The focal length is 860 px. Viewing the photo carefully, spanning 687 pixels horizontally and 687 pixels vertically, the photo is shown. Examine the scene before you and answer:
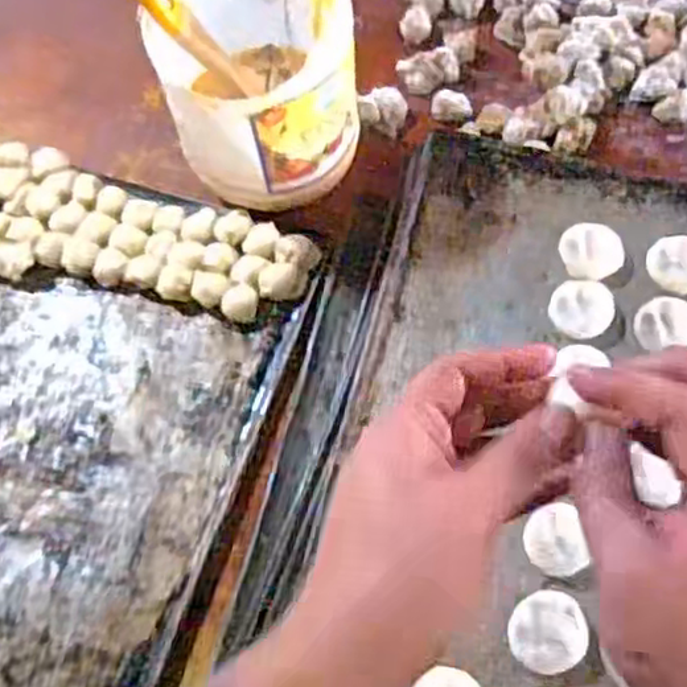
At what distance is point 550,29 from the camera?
78.1cm

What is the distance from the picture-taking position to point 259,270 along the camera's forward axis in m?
0.688

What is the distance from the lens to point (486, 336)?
620mm

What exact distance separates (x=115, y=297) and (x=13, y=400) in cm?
10.5

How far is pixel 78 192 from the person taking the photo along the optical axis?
722mm

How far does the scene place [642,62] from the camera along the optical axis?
75.0 cm

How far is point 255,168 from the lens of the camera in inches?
25.90

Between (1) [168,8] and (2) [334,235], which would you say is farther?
(2) [334,235]

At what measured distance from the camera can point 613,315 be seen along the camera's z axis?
2.019 ft

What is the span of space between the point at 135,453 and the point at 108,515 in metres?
0.046

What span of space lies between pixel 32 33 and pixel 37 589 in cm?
49.6

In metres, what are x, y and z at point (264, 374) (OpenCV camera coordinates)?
(-0.057, 0.022, 0.670)

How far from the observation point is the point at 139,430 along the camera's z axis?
662mm

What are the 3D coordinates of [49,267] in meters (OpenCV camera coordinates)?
(-0.229, -0.062, 0.706)

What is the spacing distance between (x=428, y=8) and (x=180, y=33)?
0.909 ft

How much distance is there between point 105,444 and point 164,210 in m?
0.191

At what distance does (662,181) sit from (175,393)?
0.418 meters

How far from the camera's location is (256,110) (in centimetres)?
59.7

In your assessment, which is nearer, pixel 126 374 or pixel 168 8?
pixel 168 8

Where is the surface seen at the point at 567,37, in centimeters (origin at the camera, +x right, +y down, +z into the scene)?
(20.4, -28.0, 74.8)
